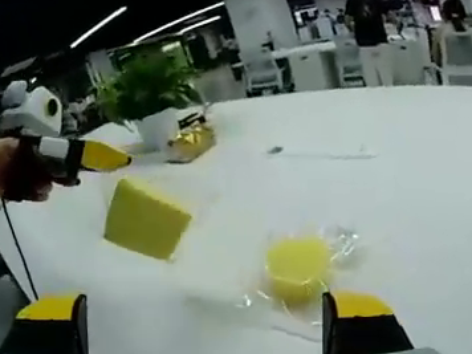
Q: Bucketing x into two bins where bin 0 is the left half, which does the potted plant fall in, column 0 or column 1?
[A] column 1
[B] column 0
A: [B]
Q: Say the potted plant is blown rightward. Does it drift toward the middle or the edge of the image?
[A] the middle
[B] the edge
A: [A]
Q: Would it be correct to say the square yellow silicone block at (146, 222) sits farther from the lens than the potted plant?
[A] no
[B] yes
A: [A]
